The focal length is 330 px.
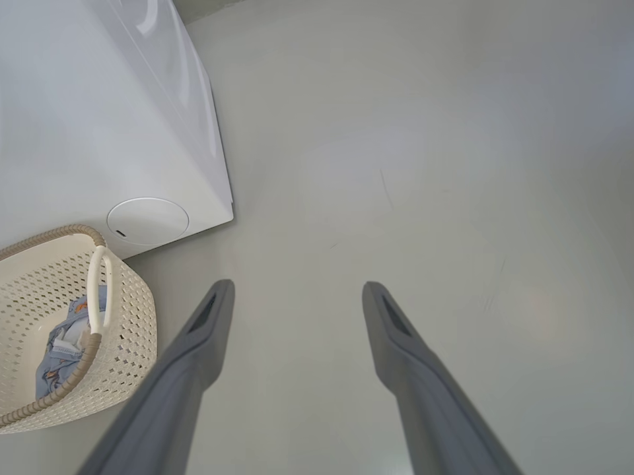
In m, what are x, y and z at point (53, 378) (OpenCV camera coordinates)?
(-0.335, 0.180, 0.375)

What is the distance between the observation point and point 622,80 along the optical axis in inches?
19.03

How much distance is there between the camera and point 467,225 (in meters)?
0.426

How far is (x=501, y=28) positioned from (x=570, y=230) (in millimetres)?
405

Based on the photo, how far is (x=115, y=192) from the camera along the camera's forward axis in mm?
367

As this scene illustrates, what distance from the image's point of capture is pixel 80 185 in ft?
1.126

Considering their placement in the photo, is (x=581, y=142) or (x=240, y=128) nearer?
(x=581, y=142)

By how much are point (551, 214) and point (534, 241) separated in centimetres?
4.3

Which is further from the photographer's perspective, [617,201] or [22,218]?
[617,201]

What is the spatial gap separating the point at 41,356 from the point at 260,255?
381 millimetres

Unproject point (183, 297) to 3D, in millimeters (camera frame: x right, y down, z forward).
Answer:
(-191, 86, 450)

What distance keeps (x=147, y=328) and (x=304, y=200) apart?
279 millimetres

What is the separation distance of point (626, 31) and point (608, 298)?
466mm

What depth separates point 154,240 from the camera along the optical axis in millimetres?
464

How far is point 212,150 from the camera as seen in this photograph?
0.471 meters

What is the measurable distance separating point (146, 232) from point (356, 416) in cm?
36.0

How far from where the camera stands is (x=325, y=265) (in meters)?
0.434

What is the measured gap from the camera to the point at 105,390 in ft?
1.066

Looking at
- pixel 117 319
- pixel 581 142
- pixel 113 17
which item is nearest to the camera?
pixel 113 17

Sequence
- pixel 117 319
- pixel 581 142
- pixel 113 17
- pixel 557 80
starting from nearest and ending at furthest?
pixel 113 17 < pixel 117 319 < pixel 581 142 < pixel 557 80

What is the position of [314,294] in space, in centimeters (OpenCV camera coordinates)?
(-0.5, 7.3, 41.8)

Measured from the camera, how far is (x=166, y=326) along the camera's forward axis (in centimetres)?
43.5

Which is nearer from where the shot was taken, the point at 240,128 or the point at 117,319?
the point at 117,319
